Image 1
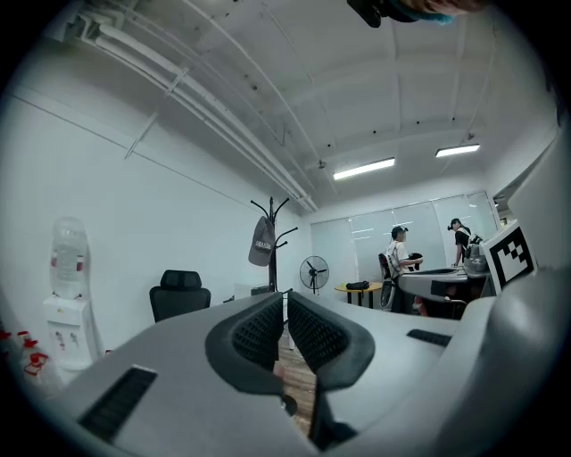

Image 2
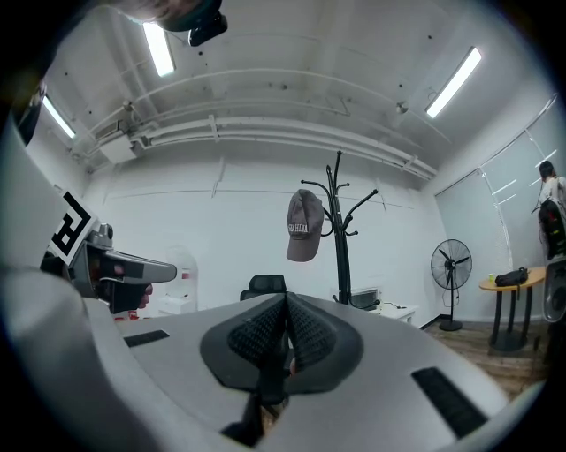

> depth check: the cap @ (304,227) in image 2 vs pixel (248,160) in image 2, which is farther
pixel (248,160) in image 2
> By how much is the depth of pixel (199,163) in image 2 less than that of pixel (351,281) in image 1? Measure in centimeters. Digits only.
137
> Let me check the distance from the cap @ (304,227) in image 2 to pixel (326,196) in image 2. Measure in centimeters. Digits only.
150
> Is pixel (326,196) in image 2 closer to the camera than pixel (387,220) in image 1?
Yes
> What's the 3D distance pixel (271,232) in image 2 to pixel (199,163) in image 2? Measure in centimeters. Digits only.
157
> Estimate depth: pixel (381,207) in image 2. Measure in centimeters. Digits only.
191
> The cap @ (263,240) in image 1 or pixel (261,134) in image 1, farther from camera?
pixel (261,134) in image 1
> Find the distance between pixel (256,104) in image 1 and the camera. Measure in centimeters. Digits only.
197
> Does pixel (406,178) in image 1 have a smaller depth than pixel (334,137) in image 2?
No
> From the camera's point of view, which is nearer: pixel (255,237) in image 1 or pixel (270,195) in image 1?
pixel (255,237) in image 1
